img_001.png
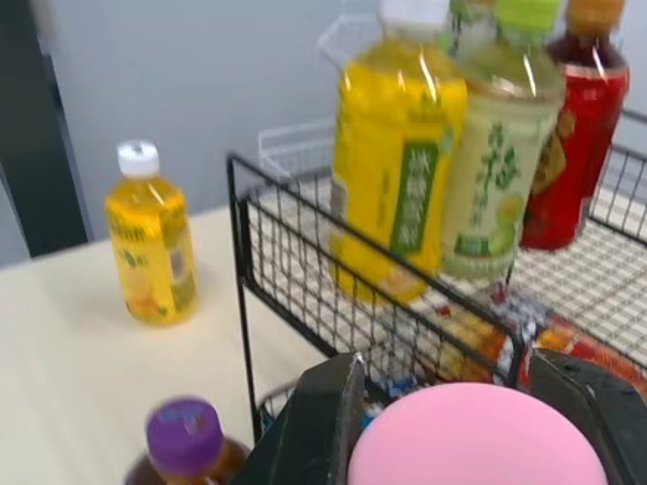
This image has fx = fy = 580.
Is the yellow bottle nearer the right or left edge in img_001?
left

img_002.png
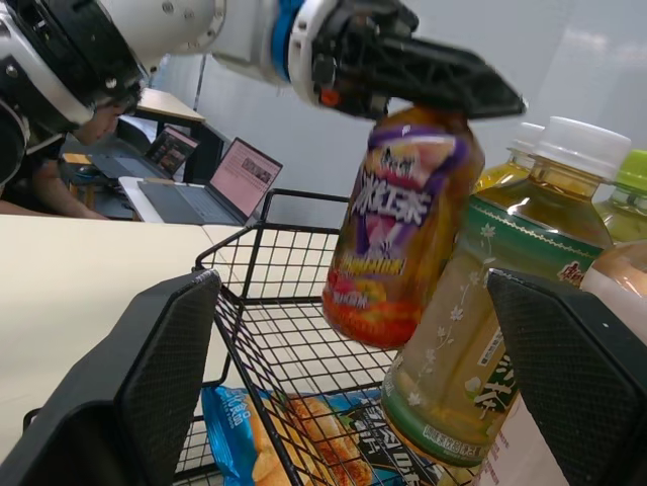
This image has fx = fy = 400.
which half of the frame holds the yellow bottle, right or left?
right

